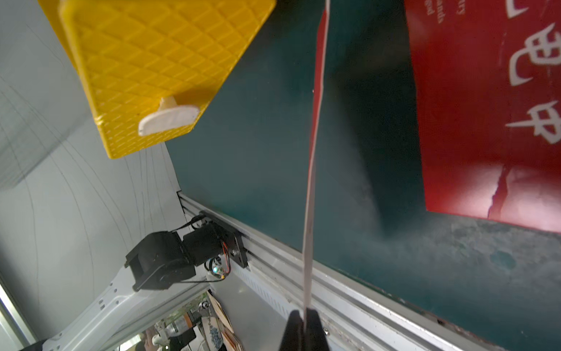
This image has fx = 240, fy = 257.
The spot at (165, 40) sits 3.8 in from the camera.
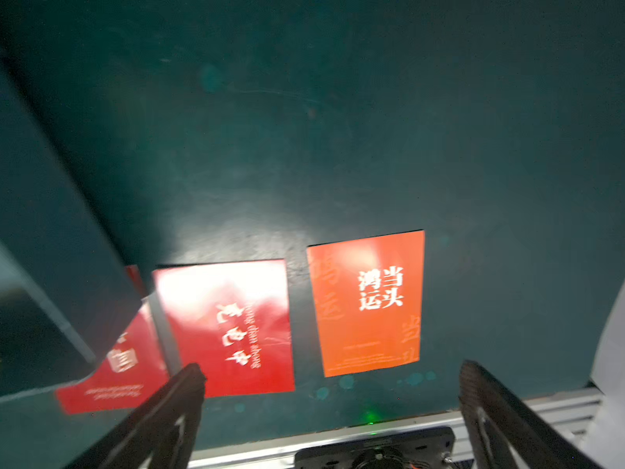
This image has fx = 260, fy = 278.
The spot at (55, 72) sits 6.3 in from the camera.
